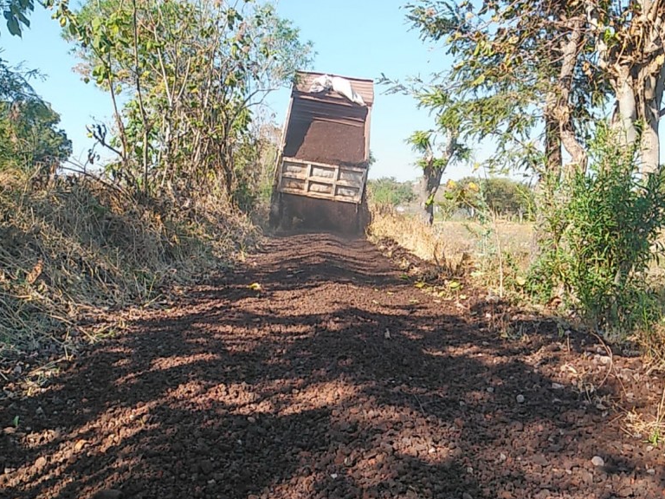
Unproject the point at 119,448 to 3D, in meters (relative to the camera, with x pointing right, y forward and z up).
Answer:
(-0.93, 2.62, -0.87)

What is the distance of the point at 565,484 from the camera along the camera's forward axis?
101 inches

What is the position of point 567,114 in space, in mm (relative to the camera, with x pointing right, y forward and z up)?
(2609, 6669, 1495)

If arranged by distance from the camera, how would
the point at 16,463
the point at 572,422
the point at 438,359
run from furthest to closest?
1. the point at 438,359
2. the point at 572,422
3. the point at 16,463

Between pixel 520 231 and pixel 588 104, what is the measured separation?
6.52 feet

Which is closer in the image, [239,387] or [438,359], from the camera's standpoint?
[239,387]

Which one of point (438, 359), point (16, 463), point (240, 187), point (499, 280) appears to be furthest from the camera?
point (240, 187)

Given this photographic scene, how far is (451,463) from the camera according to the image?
2.67 m

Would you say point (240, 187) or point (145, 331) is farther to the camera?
point (240, 187)

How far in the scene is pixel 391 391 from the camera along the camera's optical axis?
3.45m

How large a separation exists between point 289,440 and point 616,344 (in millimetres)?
2969

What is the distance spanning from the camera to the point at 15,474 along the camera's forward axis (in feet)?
7.96

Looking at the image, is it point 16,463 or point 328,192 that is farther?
point 328,192

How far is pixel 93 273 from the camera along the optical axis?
5.50 metres

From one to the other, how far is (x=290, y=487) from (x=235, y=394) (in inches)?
37.4

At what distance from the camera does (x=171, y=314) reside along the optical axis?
16.7 ft

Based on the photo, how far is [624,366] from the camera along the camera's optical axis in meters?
4.09

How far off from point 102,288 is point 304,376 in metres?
2.56

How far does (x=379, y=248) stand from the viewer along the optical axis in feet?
40.9

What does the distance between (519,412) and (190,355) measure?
6.67 ft

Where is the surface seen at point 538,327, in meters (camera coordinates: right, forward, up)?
(1.73, 5.05, -0.66)

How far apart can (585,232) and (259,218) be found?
10281 millimetres

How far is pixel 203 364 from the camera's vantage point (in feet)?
12.1
